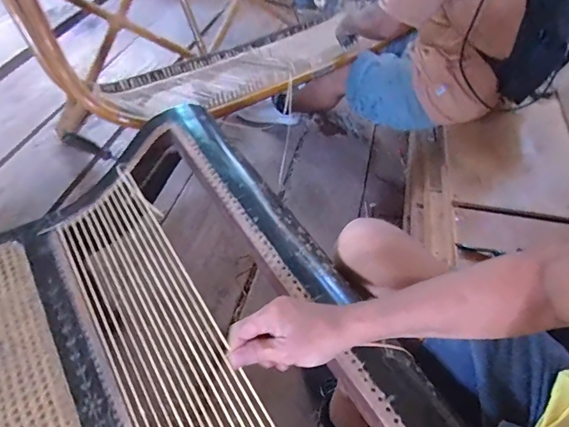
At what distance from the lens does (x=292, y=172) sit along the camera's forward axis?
1.38m

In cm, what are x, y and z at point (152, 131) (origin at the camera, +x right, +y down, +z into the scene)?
(-22.5, -14.0, 73.3)

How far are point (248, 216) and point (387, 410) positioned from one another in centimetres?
32.0

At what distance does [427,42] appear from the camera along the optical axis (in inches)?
41.52

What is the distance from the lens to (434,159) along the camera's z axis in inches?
42.99

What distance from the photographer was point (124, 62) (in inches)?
69.55

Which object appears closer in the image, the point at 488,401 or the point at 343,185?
the point at 488,401

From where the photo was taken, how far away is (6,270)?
0.69 metres

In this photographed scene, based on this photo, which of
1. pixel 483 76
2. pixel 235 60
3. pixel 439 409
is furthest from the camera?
pixel 235 60

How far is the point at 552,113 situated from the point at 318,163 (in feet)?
2.32

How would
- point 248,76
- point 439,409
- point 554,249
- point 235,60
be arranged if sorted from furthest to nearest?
1. point 235,60
2. point 248,76
3. point 554,249
4. point 439,409

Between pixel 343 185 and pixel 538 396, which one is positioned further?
pixel 343 185

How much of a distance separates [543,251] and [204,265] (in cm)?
89.0

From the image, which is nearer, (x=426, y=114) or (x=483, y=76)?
(x=483, y=76)

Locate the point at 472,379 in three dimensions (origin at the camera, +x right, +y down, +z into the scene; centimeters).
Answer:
(23.6, 20.7, 46.9)

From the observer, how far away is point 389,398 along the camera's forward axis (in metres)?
0.42

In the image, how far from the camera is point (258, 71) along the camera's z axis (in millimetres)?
1092

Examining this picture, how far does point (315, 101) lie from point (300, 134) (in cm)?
25.8

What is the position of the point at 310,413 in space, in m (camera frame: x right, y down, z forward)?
(0.059, 0.440, 0.853)

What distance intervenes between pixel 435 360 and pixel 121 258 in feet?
1.71

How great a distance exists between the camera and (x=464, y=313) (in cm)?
38.7

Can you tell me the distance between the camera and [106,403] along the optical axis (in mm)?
560

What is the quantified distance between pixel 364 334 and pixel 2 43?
6.280 feet
